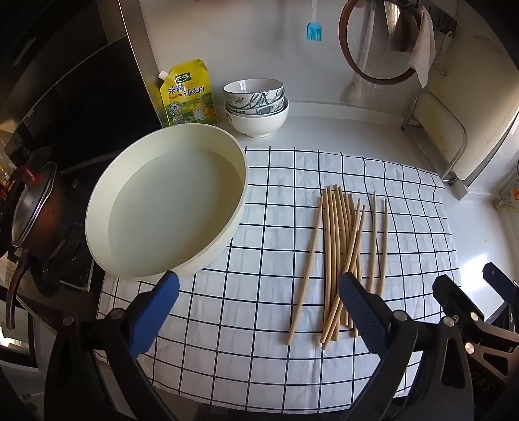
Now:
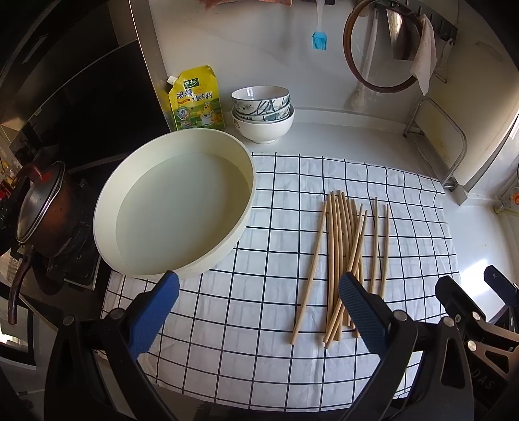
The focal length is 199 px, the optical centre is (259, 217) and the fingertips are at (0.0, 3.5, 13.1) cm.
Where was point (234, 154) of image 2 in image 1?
[226, 149]
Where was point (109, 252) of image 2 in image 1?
[101, 253]
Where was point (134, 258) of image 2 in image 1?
[127, 259]
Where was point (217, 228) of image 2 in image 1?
[210, 226]
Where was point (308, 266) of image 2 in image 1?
[304, 264]
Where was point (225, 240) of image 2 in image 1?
[218, 238]
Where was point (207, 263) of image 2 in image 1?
[200, 262]
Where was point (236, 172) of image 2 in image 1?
[230, 167]
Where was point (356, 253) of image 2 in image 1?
[354, 249]
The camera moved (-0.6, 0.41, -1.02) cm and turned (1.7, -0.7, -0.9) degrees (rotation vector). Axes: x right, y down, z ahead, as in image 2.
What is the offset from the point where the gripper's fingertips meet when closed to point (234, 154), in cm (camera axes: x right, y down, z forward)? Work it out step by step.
Match in image 1: (226, 149)
Lens distortion: small
Without the rotation = (226, 149) rotated by (-1.7, 0.7, 0.9) degrees = (230, 155)
Parallax in x = 230 - 234 = -4 px, too small to triangulate
Depth: about 34.5 cm
Right of the camera: about -4.5 cm
Down from the camera: about -11.3 cm
Offset = (right, down, depth) - fingertips = (-4.5, -11.3, 34.5) - (0.0, 3.5, 13.1) = (-4.5, -14.8, 21.4) cm
Would closing now pinch that exact spot? no
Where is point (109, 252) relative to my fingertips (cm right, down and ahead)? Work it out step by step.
Match in image 1: (101, 253)
Lens distortion: too large to triangulate
Depth: about 24.6 cm
Right of the camera: about -23.7 cm
Down from the camera: about 5.5 cm
Offset = (right, down, depth) - fingertips = (-23.7, 5.5, 24.6) - (0.0, 3.5, 13.1) = (-23.7, 2.0, 11.5) cm
Would closing now pinch that exact spot? no
